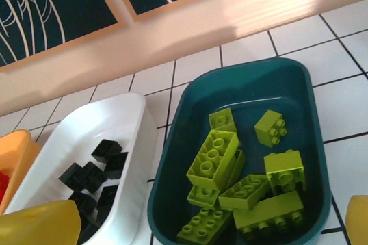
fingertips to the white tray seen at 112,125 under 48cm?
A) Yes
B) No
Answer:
A
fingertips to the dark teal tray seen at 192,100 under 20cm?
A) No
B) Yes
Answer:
A
